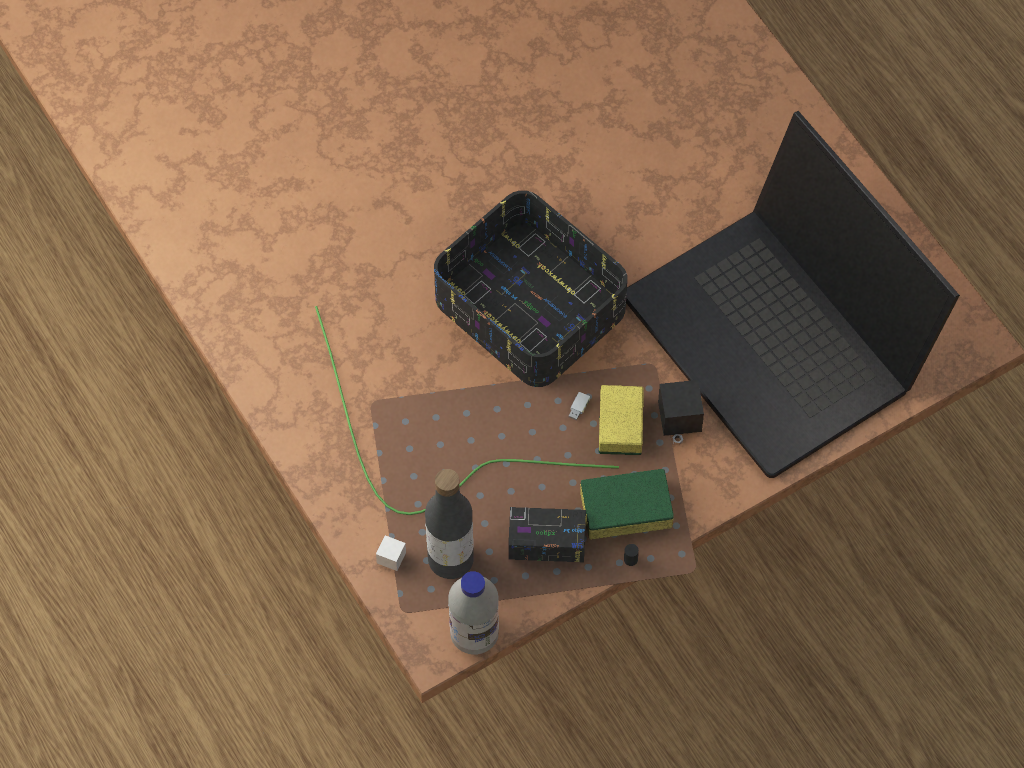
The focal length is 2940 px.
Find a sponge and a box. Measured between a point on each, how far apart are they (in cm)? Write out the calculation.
Sponge: at (626, 503), depth ≈ 384.1 cm
Box: at (546, 534), depth ≈ 380.9 cm
Gap across the image ≈ 11.2 cm
Depth gap = 384.1 - 380.9 = 3.2 cm
Total distance = √(gap across the image² + depth gap²) = √(11.2² + 3.2²) = 11.6 cm
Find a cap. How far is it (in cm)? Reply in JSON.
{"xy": [631, 554], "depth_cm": 381.1}
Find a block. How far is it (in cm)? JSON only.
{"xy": [391, 553], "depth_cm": 381.3}
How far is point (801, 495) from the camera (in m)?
4.644
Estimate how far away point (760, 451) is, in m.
3.902
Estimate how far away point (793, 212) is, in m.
4.001
